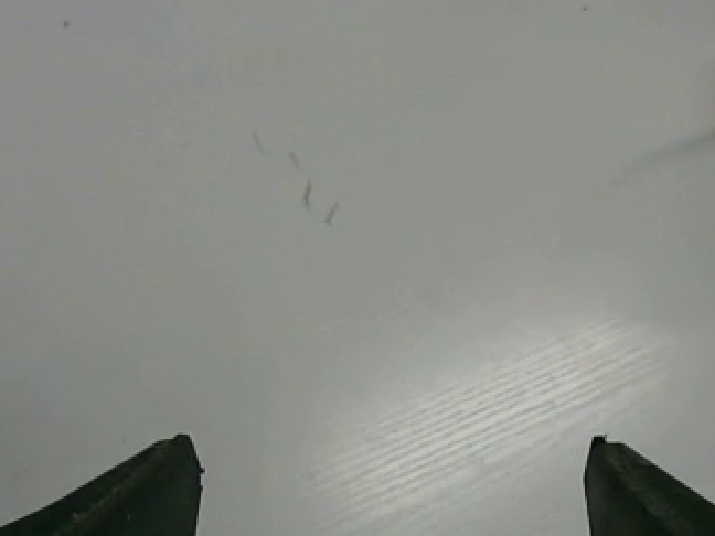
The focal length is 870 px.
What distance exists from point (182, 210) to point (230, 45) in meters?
0.104

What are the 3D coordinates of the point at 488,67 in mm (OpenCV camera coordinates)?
(80, -121, 533)

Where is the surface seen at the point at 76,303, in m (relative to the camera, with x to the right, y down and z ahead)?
(-0.140, 0.019, 0.443)

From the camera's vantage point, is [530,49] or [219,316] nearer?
[219,316]

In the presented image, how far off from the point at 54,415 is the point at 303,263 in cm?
14.6

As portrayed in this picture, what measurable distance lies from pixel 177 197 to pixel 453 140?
0.161 metres

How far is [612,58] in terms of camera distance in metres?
0.552

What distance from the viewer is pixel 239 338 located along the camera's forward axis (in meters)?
0.450

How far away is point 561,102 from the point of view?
1.752 feet

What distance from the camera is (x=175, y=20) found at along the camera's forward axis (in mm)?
505

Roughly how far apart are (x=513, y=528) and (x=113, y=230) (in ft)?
0.849

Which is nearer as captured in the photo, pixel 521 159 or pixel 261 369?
pixel 261 369

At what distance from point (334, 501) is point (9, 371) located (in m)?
0.169

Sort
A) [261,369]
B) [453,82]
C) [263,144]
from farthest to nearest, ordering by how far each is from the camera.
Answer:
1. [453,82]
2. [263,144]
3. [261,369]

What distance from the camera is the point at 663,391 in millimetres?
481

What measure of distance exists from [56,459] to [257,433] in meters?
0.095

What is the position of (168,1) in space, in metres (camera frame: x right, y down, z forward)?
(-0.104, -0.148, 0.509)

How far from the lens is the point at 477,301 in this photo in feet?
1.576

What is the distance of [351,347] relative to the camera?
1.506 ft

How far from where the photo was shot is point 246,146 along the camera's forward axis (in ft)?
1.600

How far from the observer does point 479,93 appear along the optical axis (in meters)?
0.526

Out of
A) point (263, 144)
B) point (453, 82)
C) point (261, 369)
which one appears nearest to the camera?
point (261, 369)
